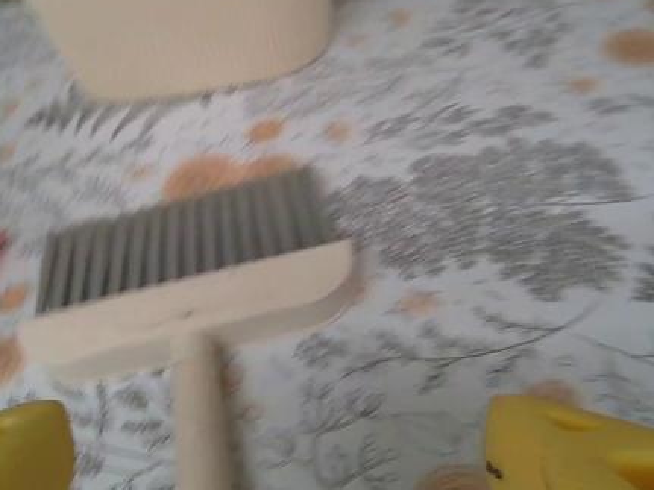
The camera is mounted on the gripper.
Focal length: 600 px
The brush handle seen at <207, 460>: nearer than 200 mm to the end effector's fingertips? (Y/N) Y
